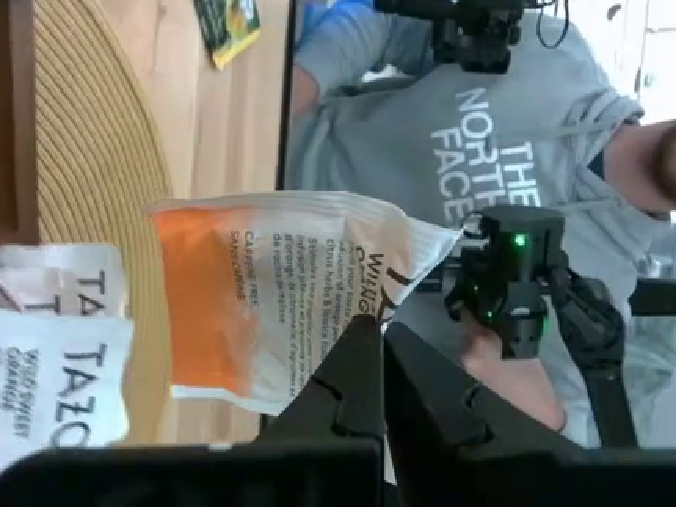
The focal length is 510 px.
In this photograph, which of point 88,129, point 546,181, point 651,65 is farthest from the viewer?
point 651,65

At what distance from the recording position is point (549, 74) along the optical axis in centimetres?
67.1

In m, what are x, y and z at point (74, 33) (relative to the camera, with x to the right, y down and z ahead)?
(-0.121, -0.101, 0.232)

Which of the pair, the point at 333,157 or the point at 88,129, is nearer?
the point at 88,129

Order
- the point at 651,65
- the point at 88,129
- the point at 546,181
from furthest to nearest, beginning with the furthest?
the point at 651,65 > the point at 546,181 > the point at 88,129

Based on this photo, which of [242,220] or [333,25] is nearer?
[242,220]

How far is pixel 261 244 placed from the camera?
13.6cm

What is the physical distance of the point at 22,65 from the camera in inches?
6.30

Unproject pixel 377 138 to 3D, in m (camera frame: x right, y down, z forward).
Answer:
(0.056, -0.164, 0.727)

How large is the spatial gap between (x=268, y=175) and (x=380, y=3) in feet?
1.149

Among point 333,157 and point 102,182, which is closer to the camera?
point 102,182

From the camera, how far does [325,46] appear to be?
75.9 cm

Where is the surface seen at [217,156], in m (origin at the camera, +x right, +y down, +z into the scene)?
(-0.087, -0.070, 0.367)

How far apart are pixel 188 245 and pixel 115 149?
15.7 centimetres

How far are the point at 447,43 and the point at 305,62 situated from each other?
0.220 metres

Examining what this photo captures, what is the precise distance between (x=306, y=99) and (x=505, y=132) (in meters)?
0.301

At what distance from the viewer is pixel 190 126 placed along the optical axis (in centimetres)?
33.1

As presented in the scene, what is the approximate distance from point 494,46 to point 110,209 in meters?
0.549

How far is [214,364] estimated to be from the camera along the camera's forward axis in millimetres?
146

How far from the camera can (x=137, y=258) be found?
0.295m

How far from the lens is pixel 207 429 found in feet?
1.335

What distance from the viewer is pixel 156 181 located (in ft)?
0.992

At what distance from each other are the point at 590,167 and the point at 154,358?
1.992 ft
